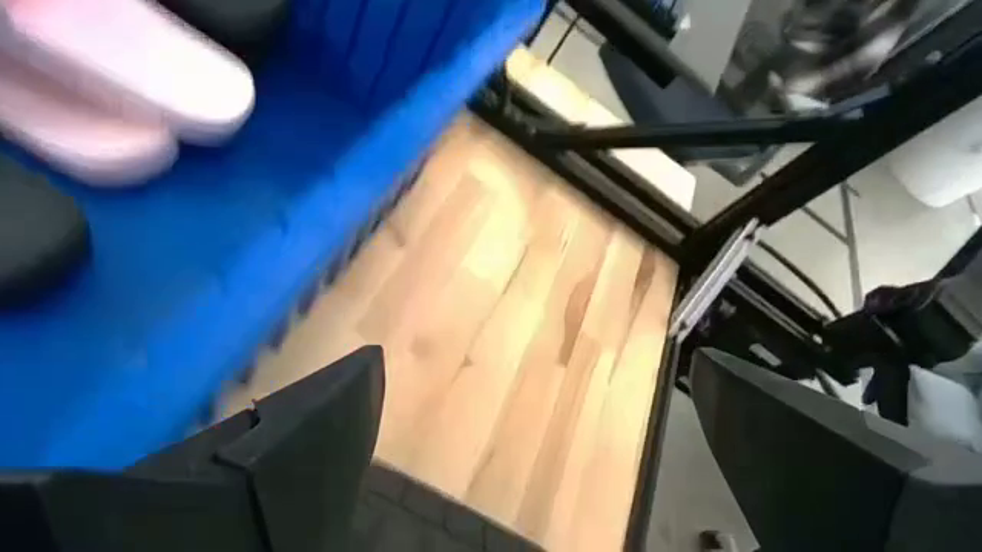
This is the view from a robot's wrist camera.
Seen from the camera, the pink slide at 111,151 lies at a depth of 30.9 centimetres.
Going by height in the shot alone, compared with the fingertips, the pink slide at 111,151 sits higher.
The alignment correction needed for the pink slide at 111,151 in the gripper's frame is 25.2 centimetres to the left and 2.7 centimetres up.
